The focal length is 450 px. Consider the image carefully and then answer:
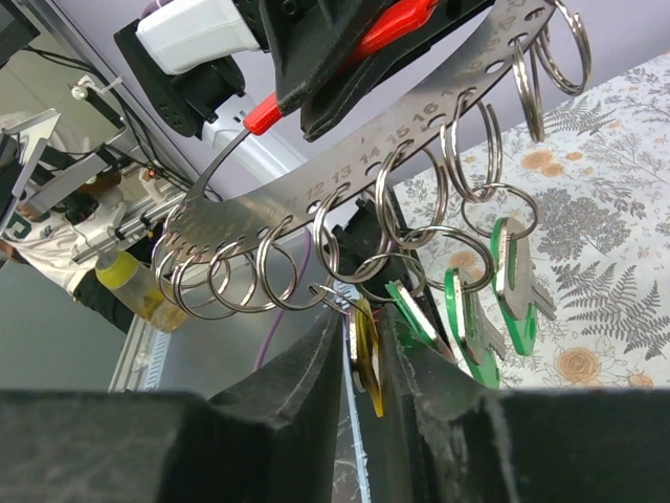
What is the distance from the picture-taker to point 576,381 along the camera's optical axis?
0.428 metres

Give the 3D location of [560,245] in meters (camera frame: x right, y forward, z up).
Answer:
(0.283, 0.550, 0.007)

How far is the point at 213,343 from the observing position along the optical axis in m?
0.768

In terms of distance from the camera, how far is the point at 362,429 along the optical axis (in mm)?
508

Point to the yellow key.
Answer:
[367, 362]

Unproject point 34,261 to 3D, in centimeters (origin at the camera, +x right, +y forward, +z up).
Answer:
(-102.6, 159.8, -3.5)

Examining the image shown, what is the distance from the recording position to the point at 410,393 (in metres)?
0.075

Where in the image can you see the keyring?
[375,157]

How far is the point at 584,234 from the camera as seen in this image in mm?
546

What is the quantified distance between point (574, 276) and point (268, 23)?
18.53 inches

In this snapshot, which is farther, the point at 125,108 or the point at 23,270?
the point at 23,270

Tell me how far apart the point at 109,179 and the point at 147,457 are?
1496 millimetres

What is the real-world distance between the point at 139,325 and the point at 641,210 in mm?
887

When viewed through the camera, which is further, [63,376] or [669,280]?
[63,376]

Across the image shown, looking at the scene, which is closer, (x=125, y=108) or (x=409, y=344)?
(x=409, y=344)

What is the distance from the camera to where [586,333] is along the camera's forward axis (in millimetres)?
457

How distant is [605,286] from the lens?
48.2cm

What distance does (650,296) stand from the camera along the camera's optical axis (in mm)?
449

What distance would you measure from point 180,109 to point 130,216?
3.235 ft
